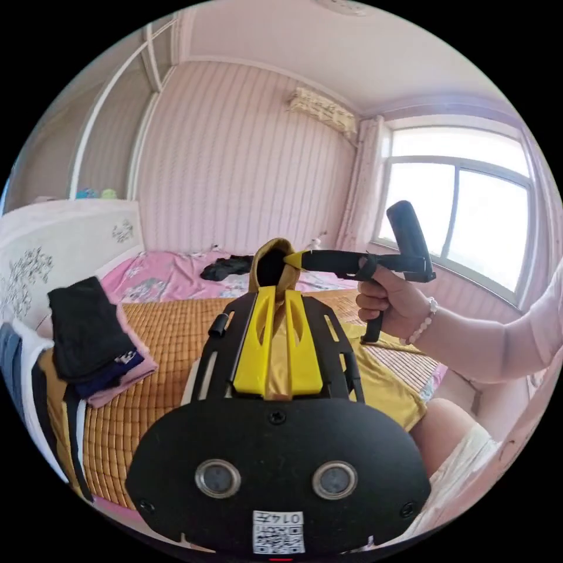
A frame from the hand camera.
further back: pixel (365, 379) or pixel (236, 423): Pixel (365, 379)
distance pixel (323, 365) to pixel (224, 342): 4.9 centimeters
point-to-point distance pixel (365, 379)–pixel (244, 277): 128.7 centimeters
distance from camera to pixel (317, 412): 4.7 centimeters
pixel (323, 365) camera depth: 6.9 centimeters
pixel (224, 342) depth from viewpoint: 7.7 centimeters
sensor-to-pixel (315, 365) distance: 7.0 centimeters
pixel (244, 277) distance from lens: 154.1 centimeters
